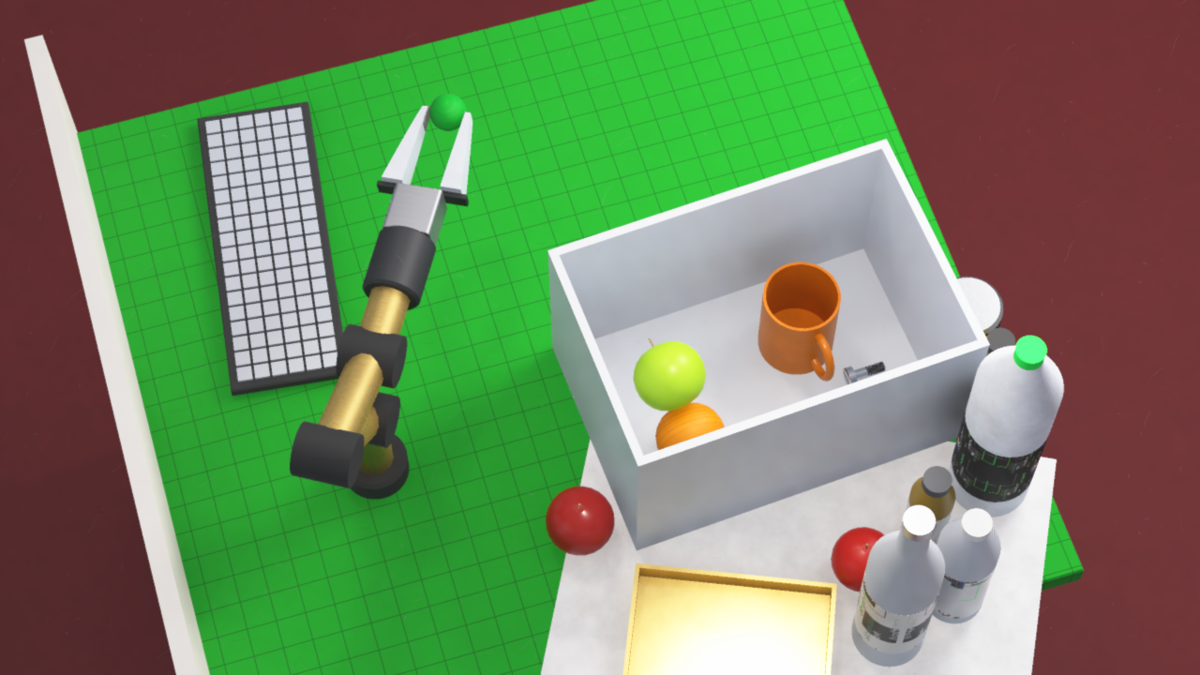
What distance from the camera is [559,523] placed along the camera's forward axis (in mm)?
2616

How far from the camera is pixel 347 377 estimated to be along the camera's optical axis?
2.491m

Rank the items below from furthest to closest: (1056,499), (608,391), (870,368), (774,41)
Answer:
1. (1056,499)
2. (774,41)
3. (870,368)
4. (608,391)

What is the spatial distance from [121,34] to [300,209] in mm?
1251

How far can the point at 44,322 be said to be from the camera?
373.8 centimetres

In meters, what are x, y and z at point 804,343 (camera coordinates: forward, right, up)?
(2.689, 0.220, -0.007)

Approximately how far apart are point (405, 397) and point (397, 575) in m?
0.210

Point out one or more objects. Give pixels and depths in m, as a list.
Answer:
- bottle (967, 565): 2.496 m
- keyboard (271, 247): 2.820 m

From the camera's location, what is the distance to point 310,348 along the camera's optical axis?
275.8 centimetres

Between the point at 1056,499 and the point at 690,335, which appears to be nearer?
the point at 690,335

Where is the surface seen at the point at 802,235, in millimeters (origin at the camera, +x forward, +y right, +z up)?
(2743, 221, 111)

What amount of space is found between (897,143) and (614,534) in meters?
0.588

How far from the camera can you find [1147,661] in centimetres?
348.8

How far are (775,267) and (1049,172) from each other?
1.184 m

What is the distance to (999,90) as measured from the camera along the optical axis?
391.7 cm

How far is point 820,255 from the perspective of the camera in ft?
9.195

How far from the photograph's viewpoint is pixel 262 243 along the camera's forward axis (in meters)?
2.819

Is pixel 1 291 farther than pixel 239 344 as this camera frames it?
Yes
